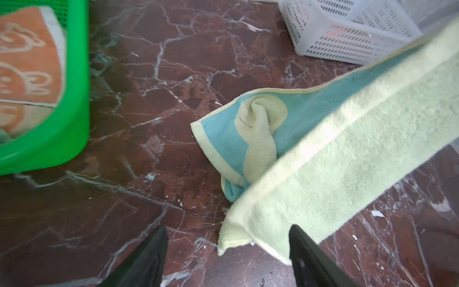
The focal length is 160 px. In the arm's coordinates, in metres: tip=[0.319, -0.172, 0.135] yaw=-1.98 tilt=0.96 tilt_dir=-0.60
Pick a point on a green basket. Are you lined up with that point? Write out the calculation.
Green basket: pixel (56, 140)
Spot straight below the gripper: (200, 233)
Gap right in the image ≈ -0.123 m
Gap up in the image ≈ 0.059 m
Image right, in the arm's axes = (cos(yaw), sin(yaw)) = (cos(-1.98), sin(-1.98)) = (-0.398, -0.917)
Image up, in the arm's axes = (-sin(yaw), cos(yaw)) = (0.917, -0.398)
Move = gap right · image right + gap up · image up = -0.123 · (-0.398, -0.917) + 0.059 · (0.917, -0.398) = (0.103, 0.089) m
Target = tip + move = (0.319, -0.172) + (0.103, 0.089) = (0.422, -0.083) m
Distance to move = √(0.103² + 0.089²) = 0.136 m
Lined up (within 0.02 m)? 0.136 ≥ 0.02, so no
